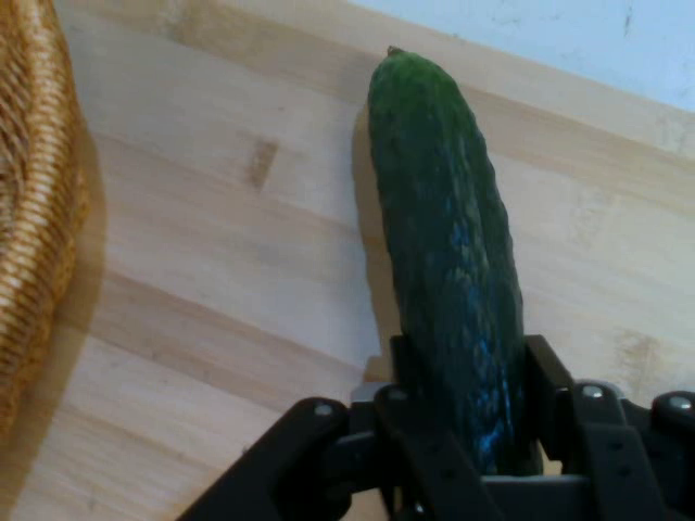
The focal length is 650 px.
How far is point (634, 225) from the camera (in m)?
0.24
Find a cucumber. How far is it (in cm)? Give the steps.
Pixel: (452, 262)
Opposite edges: (392, 269), (512, 254)
Apparent size = sqrt((512 - 392)^2 + (269 - 254)^2) = 121 px
True size: about 3.2 cm
Distance = focal length * true size / apparent size = 650 * 3.2 / 121 = 17.2 cm
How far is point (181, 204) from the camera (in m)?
0.25
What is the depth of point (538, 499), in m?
0.11
